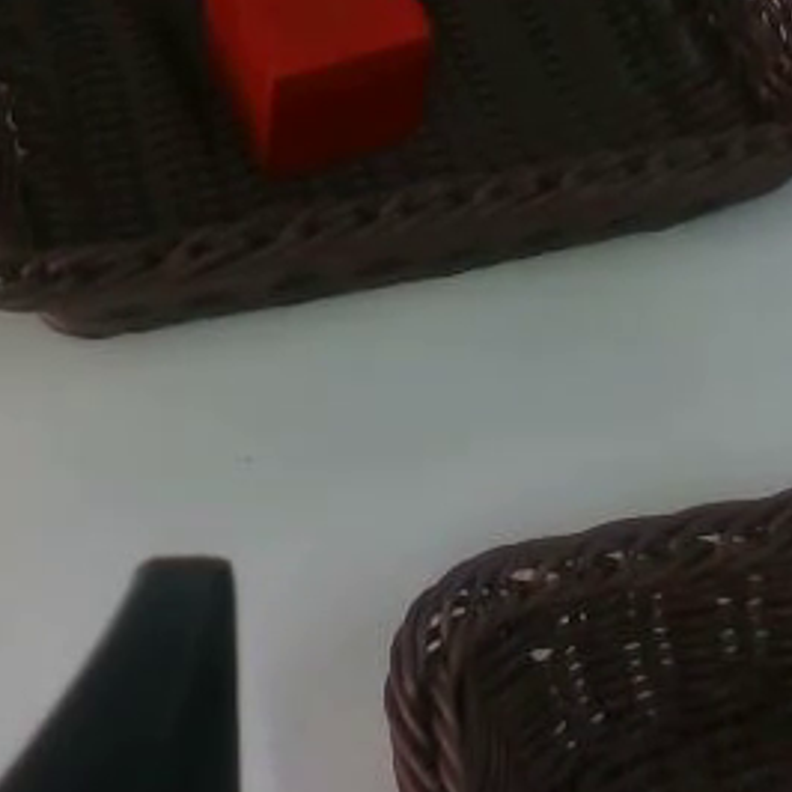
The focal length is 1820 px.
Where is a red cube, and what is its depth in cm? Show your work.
Pixel: (317, 19)
Endpoints: (217, 72), (418, 5)
Size in pixels = sqrt((418 - 217)^2 + (72 - 5)^2) = 212 px
Real size: about 6.2 cm
Depth = focal length * real size / size in pixels = 1820 * 6.2 / 212 = 53.2 cm
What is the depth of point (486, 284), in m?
0.53
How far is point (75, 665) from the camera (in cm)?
45.8
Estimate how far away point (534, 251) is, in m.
0.53
